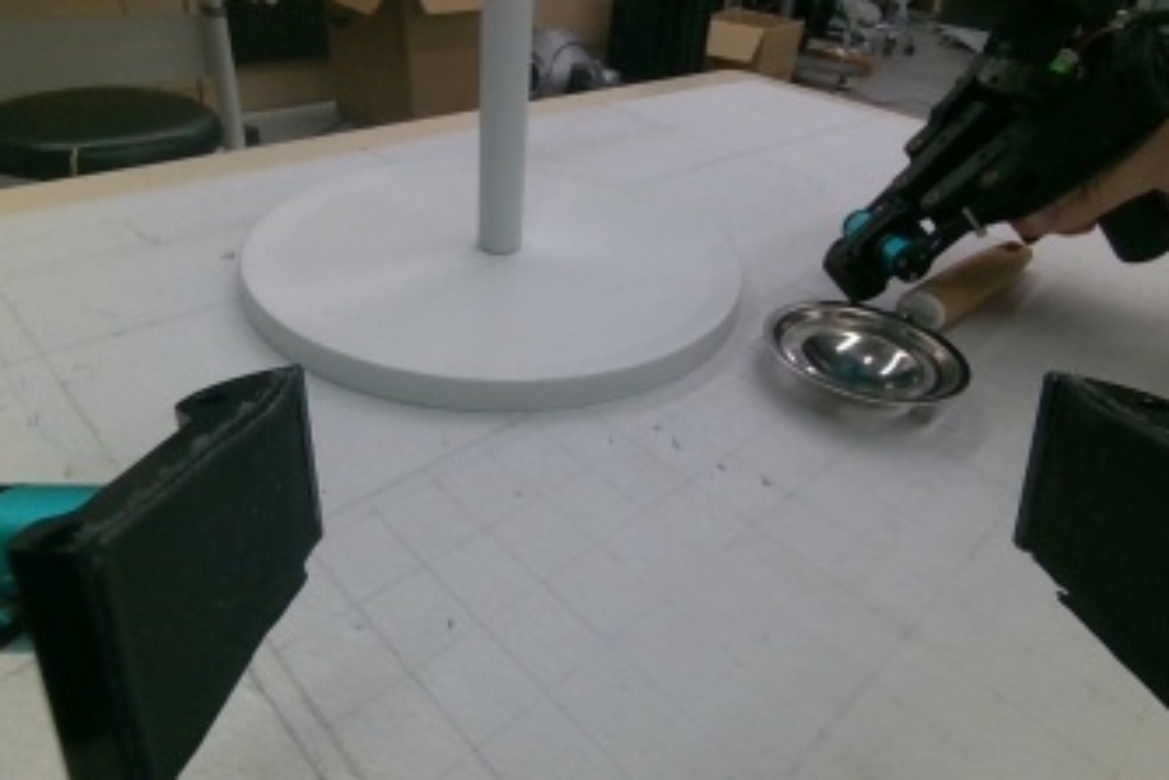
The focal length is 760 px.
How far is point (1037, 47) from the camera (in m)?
0.269
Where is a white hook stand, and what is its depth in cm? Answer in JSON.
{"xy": [488, 285], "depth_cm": 30.5}
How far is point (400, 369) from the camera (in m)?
0.250
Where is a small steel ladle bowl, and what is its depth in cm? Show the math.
Pixel: (869, 351)
Edge pixels: (773, 332), (966, 380)
Apparent size = √((966 - 773)² + (380 - 332)²) = 199 px
Real size ≈ 7.0 cm
Depth = focal length · real size / apparent size = 760 · 7.0 / 199 = 26.7 cm
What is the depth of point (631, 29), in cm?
282.5
